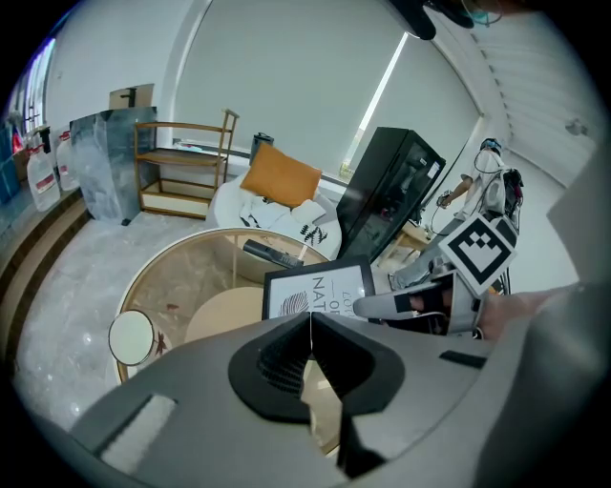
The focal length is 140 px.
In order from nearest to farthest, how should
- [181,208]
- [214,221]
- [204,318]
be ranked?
1. [204,318]
2. [214,221]
3. [181,208]

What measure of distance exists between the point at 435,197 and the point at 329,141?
78.12 inches

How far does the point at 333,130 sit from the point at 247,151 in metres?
0.840

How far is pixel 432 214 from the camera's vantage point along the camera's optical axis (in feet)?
6.188

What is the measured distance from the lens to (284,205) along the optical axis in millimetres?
1061

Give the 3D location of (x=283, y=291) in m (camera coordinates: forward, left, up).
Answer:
(0.230, 0.041, -0.080)

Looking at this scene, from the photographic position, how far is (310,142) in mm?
1206

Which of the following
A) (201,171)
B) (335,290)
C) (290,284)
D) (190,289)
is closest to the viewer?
(335,290)

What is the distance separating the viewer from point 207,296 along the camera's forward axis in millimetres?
443

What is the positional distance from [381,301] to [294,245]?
378 millimetres

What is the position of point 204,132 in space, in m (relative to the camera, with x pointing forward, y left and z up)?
(1.018, 1.001, 1.075)

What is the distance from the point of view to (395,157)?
0.671 metres

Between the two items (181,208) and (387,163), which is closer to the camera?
(387,163)

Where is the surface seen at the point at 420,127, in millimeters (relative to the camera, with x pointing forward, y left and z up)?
(1119, -1286, 1327)

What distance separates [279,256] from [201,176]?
1.227m

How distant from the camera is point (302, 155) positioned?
1.289 m

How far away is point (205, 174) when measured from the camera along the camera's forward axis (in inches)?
40.65

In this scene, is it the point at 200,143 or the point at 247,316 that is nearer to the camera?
the point at 247,316

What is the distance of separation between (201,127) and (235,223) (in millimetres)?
659

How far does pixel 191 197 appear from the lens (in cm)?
101.9

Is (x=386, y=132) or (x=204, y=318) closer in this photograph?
(x=204, y=318)

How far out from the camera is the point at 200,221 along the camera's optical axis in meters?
0.975

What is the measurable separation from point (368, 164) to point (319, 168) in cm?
62.3
